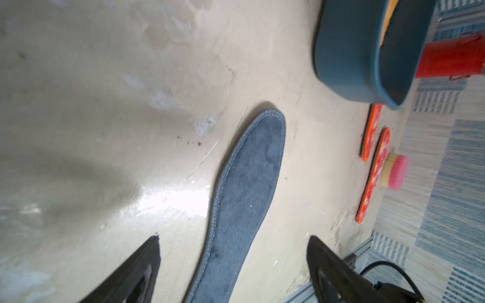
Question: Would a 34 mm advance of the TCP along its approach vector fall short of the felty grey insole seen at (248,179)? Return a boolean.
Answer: true

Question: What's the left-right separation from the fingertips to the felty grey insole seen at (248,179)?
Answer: right: 1.3 cm

